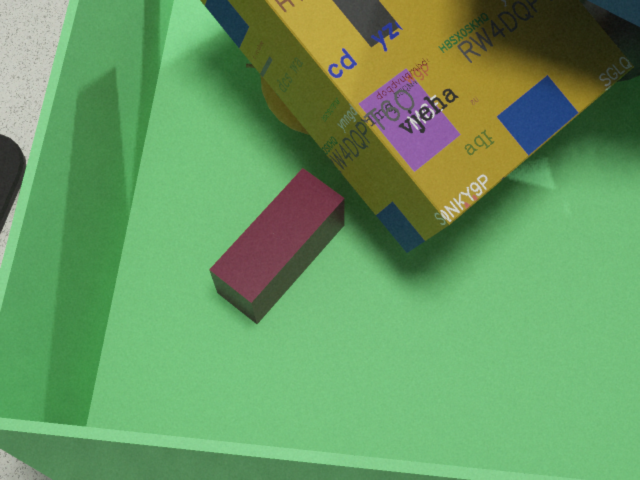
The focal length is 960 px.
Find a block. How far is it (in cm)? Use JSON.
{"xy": [279, 245], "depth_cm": 57.2}
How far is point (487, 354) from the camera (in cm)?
58.4
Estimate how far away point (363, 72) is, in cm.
50.9
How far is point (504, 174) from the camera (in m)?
0.518
